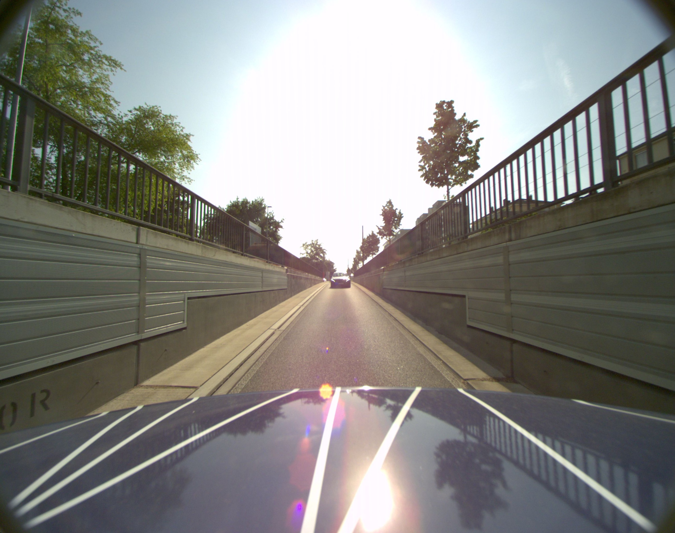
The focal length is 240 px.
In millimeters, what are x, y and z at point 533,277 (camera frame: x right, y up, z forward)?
(2178, -89, 2654)

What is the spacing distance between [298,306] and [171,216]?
7.06 meters

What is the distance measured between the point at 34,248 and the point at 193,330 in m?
2.59

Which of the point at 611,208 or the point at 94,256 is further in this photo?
the point at 94,256

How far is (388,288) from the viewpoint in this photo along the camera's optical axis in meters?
10.7

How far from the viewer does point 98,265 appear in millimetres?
2648

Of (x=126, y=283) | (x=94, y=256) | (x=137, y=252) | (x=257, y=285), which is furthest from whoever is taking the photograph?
(x=257, y=285)

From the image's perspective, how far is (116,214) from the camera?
3080 mm

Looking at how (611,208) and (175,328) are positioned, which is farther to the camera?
(175,328)

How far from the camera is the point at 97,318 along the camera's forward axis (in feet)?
8.54

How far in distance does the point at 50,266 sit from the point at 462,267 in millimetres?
5256

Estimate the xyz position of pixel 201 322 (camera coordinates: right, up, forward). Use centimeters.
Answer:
(-267, -103, 461)

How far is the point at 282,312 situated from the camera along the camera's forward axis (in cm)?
901

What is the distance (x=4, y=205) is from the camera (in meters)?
2.04

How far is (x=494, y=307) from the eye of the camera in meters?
3.31

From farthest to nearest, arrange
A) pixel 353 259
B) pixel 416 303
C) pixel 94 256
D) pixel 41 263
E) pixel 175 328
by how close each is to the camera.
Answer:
pixel 353 259 → pixel 416 303 → pixel 175 328 → pixel 94 256 → pixel 41 263

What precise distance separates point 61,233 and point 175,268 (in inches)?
61.6

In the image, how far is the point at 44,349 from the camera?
84.6 inches

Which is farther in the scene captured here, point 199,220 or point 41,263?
point 199,220

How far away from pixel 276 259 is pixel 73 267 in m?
8.45

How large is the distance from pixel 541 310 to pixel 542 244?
71 cm

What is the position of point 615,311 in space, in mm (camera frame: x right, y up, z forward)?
(2179, -332, 1866)

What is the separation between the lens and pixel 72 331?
2.37m
